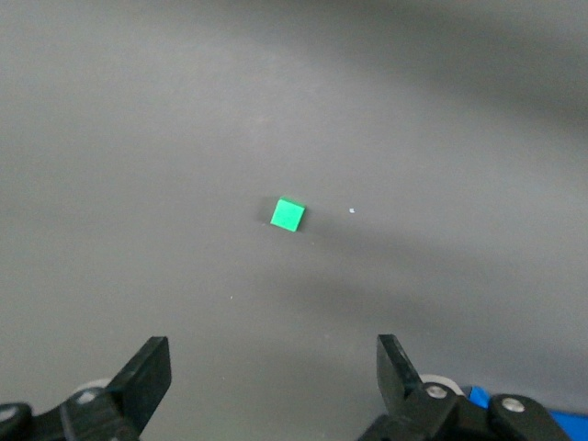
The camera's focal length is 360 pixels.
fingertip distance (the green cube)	13.4 inches
